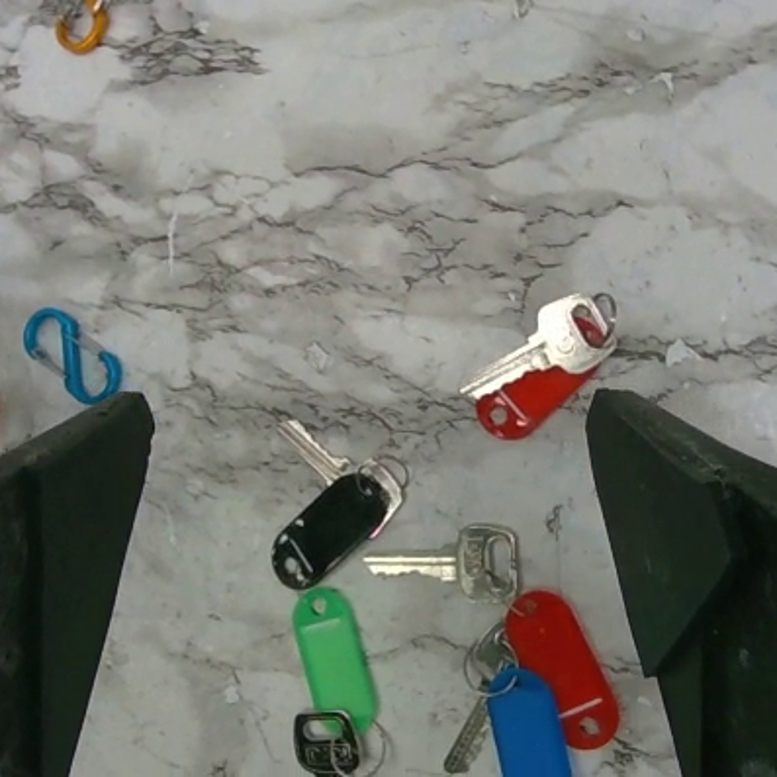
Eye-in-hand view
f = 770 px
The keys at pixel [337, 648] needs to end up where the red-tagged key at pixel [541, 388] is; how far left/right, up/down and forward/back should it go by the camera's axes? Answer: 6.7 cm right / 8.9 cm up / 0.8 cm back
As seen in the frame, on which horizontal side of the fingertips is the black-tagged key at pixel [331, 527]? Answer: left
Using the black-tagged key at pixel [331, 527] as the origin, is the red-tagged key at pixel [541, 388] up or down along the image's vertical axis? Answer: up
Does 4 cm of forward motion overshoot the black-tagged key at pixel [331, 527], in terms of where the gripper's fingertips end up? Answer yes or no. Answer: yes
